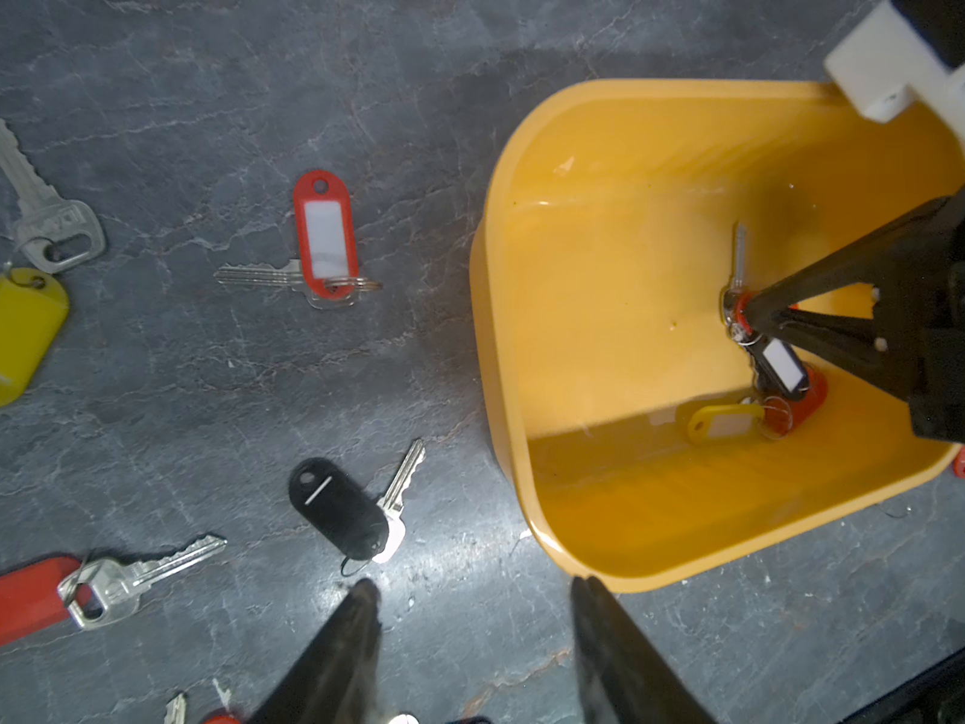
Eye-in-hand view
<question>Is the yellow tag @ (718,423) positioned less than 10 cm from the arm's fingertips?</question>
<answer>no</answer>
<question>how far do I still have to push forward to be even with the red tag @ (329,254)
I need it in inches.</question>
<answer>The red tag @ (329,254) is 4 in ahead.</answer>
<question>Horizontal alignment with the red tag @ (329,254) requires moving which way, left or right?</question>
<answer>Left!</answer>
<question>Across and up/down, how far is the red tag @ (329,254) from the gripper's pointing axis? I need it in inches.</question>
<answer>The sideways and vertical offset from the gripper's axis to the red tag @ (329,254) is 2 in to the left and 2 in up.</answer>
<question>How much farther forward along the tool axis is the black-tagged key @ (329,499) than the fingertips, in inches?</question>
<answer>About 3 in.</answer>
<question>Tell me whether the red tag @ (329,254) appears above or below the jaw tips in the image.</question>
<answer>In the image, the red tag @ (329,254) is above the jaw tips.</answer>
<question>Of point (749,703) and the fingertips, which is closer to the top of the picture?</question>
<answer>The fingertips are nearer the top of the picture than point (749,703).</answer>
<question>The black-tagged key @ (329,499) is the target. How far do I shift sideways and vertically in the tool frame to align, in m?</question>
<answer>Go 0.06 m to the left and 0.04 m down.</answer>
